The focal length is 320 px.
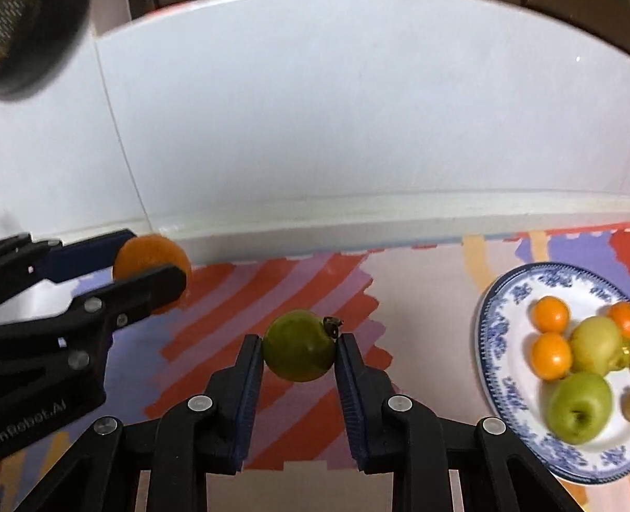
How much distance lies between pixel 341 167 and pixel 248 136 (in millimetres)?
83

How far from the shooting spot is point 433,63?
21.0 centimetres

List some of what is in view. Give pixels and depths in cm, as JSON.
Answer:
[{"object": "colourful striped mat", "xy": [284, 284], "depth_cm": 28.7}, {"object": "white tiled wall", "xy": [346, 107], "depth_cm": 23.5}, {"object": "blue-patterned plate", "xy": [500, 331], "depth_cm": 21.7}, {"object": "small green fruit", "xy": [298, 353], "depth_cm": 10.5}]

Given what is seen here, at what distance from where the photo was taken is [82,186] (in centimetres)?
25.9

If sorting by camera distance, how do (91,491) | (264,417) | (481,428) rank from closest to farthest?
(91,491) < (481,428) < (264,417)

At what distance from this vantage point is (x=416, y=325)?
0.242 m

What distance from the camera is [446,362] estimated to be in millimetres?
213

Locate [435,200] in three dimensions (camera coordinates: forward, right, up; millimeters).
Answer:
(289, 116, 53)

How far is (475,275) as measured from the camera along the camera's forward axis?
275mm

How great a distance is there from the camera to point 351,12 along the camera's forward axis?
0.607 ft

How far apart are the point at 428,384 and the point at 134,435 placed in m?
0.192

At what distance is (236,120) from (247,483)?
26.1cm

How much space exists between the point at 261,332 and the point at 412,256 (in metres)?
0.153

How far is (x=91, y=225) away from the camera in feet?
0.954

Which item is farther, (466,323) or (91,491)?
(466,323)

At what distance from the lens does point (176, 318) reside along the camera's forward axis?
265 mm

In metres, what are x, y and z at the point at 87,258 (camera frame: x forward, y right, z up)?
(0.126, -0.109, -0.001)

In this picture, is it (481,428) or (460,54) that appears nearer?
(481,428)
